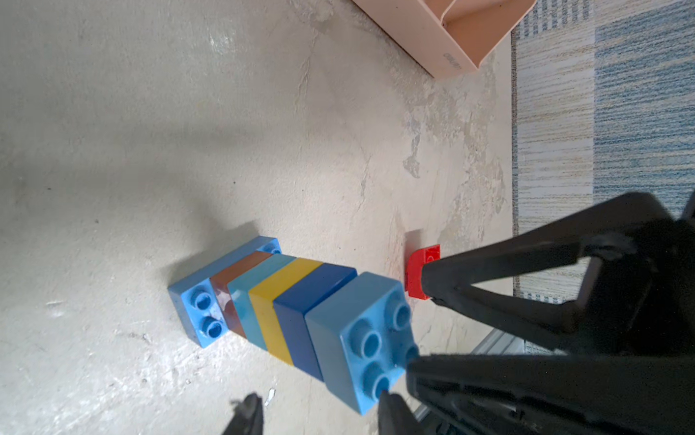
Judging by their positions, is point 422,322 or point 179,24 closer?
point 179,24

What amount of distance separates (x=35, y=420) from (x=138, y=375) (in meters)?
0.040

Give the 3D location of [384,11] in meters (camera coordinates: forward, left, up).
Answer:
(0.271, -0.029, 0.155)

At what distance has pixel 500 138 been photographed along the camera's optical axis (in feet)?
1.746

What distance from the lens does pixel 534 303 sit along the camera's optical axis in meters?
0.131

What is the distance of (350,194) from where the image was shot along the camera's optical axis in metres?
0.274

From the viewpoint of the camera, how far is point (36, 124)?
12.9cm

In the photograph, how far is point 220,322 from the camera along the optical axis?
0.167m

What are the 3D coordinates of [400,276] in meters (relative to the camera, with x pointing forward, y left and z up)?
(0.334, -0.051, -0.055)

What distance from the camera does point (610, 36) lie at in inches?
21.08

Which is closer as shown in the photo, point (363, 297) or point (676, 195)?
point (363, 297)

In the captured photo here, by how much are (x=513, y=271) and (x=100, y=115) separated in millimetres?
189

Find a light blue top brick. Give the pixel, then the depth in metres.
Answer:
(359, 341), 0.102 metres

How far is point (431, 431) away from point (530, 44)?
0.605m

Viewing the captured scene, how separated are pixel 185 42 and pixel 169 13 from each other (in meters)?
0.014

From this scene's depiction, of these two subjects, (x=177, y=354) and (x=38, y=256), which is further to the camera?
(x=177, y=354)

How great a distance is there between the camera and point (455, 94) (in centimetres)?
41.6

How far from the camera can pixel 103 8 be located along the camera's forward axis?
146 millimetres
